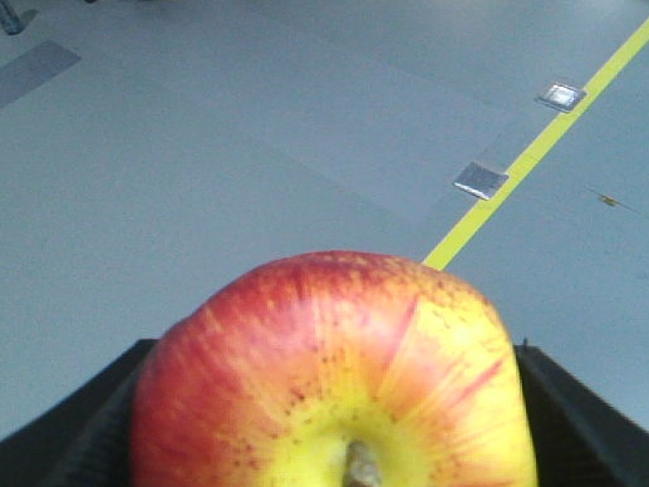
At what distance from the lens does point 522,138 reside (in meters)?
1.897

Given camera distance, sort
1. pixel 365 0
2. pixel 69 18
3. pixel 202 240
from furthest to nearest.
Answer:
pixel 365 0, pixel 69 18, pixel 202 240

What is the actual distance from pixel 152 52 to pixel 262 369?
208.3 cm

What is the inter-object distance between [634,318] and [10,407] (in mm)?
1373

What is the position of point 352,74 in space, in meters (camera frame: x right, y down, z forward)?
(0.081, -0.497, 1.814)

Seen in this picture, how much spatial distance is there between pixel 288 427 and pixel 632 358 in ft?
4.920

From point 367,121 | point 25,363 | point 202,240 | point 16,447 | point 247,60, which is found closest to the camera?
point 16,447

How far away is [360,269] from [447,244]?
1349 millimetres

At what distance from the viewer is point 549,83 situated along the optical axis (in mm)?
2050

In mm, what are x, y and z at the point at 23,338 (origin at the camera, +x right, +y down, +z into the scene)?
(-640, 202, 1354)

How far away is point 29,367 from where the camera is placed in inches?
51.54

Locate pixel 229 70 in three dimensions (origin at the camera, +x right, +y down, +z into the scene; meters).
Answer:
(-0.289, -0.526, 1.889)

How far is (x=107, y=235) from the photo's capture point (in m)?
1.523

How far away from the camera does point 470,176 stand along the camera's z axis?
1547 millimetres

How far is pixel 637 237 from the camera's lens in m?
1.605

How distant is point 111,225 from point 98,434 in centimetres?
153.7

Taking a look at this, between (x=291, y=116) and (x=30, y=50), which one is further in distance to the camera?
(x=30, y=50)

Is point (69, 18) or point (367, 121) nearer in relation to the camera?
point (367, 121)

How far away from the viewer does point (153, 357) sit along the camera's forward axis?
106mm

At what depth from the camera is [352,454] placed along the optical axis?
0.096m

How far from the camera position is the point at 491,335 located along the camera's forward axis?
0.135 m

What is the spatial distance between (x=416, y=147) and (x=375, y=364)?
1567 millimetres

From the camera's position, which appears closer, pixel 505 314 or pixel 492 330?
pixel 492 330
